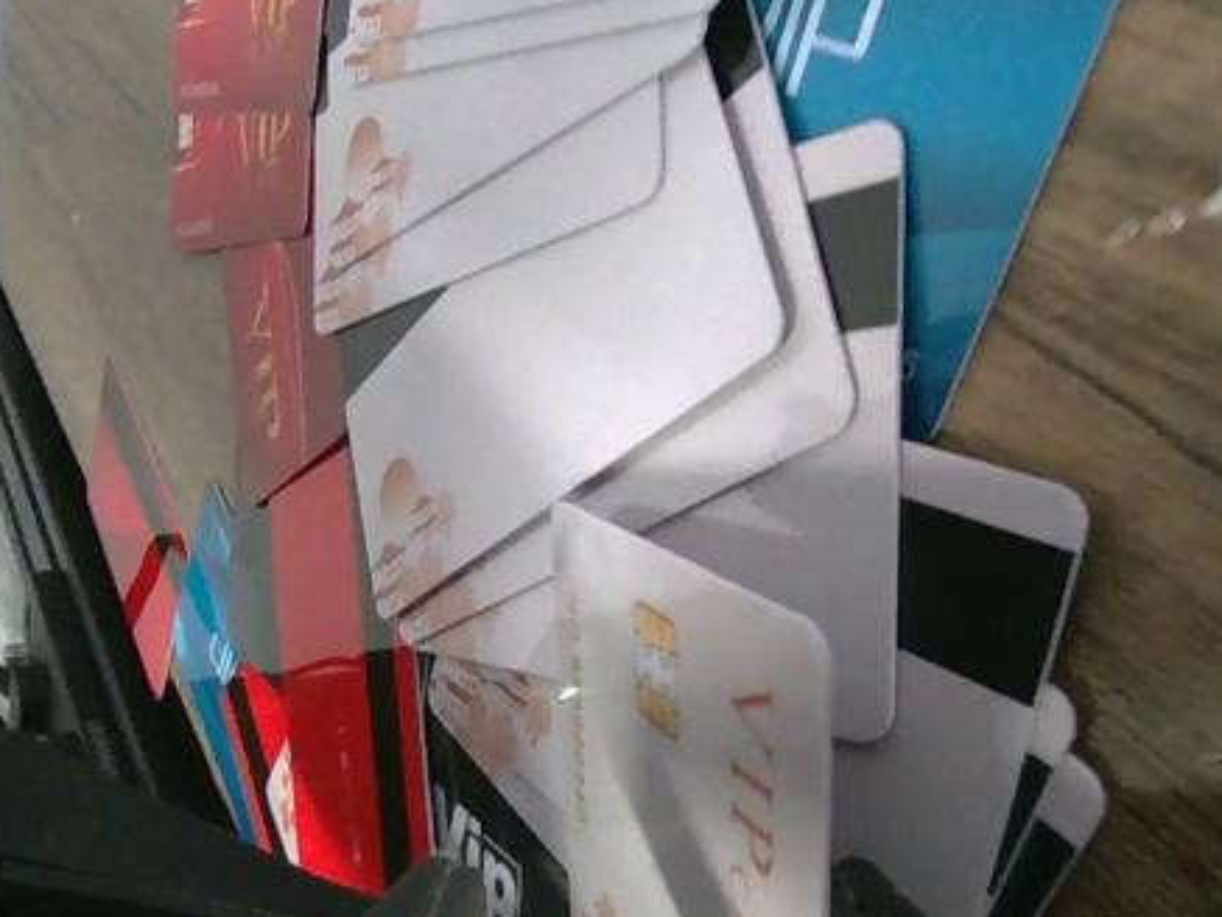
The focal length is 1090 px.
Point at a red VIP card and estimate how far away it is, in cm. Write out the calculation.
Pixel: (241, 177)
Edge pixels: (241, 113), (241, 244)
Size in the image = 244 - 113 = 131 px
True size: about 2.5 cm
Distance from the camera = focal length * true size / size in the image = 1090 * 2.5 / 131 = 20.8 cm
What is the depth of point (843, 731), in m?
0.097
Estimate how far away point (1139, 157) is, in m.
0.078
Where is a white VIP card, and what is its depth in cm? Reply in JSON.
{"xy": [694, 683], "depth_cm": 9.6}
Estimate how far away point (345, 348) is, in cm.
17.3
